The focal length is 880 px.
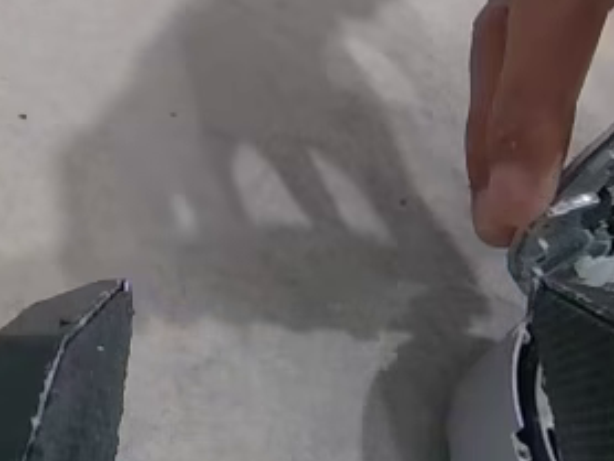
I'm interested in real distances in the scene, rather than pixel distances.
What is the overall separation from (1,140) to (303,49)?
115 millimetres

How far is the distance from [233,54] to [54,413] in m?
0.185

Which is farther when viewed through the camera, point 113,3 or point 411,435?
point 113,3

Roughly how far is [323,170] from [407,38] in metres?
0.098

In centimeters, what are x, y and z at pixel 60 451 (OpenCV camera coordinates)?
(-2.2, 1.9, 7.5)

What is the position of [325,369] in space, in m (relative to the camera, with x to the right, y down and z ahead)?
(0.004, 0.029, 0.183)

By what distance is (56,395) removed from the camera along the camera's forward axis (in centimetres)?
7.5

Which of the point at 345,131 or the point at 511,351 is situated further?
the point at 345,131

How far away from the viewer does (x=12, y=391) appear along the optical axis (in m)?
0.073

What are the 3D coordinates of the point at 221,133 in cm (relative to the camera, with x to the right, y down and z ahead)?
(-2.1, -2.4, 21.9)

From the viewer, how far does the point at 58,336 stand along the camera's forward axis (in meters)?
0.082

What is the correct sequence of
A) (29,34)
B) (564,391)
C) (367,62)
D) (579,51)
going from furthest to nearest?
(367,62)
(29,34)
(579,51)
(564,391)

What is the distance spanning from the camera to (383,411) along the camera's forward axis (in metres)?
0.183

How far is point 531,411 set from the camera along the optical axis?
167mm

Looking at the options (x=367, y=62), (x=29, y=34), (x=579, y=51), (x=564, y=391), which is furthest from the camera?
(x=367, y=62)

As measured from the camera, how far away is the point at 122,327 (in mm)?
116

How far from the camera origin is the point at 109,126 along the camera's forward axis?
0.200 meters

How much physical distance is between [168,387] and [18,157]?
60 millimetres

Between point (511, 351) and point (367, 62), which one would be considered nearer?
point (511, 351)

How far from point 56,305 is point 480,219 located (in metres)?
0.093

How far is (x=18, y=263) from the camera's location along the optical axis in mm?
161

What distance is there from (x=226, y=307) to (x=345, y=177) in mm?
66

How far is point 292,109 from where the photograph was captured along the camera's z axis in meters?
0.243
